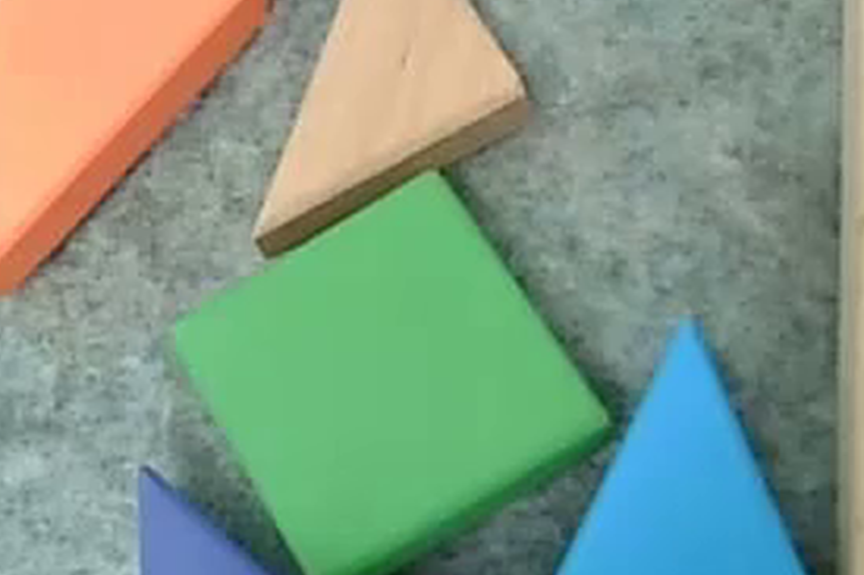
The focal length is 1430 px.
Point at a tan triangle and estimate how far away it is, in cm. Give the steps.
Pixel: (397, 80)
Edge pixels: (318, 63), (506, 134)
Apparent span = sqrt((506 - 318)^2 + (134 - 63)^2) = 201 px
Actual span ≈ 2.3 cm
Depth = focal length * actual span / apparent span = 1430 * 2.3 / 201 = 16.4 cm
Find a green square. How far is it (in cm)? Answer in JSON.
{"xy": [391, 372], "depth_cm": 14.9}
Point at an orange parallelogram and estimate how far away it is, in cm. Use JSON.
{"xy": [124, 14], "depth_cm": 17.1}
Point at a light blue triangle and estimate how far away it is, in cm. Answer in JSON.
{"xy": [673, 535], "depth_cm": 13.7}
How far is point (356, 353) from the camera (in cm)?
15.0
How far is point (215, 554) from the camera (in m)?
0.142
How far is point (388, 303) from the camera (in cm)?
15.0
